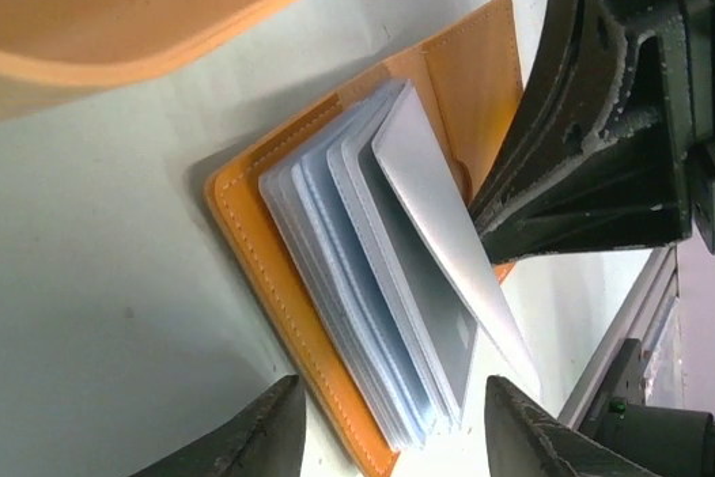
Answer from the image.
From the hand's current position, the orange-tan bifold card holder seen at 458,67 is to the right.
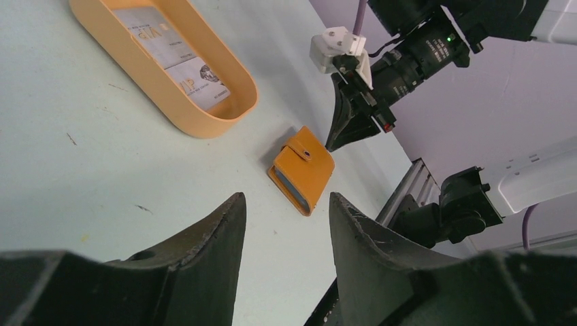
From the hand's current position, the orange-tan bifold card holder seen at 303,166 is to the right.
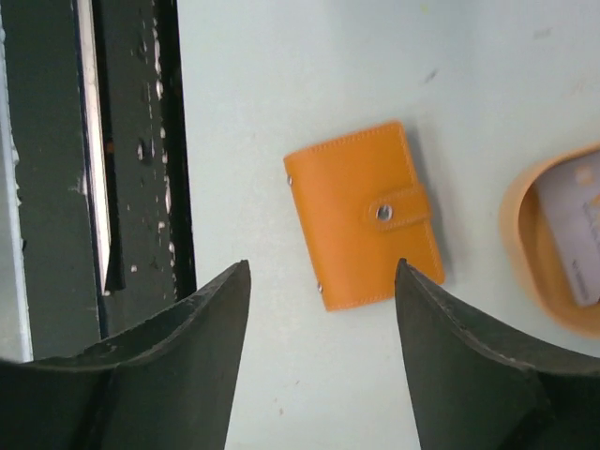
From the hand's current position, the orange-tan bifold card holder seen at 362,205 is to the right.
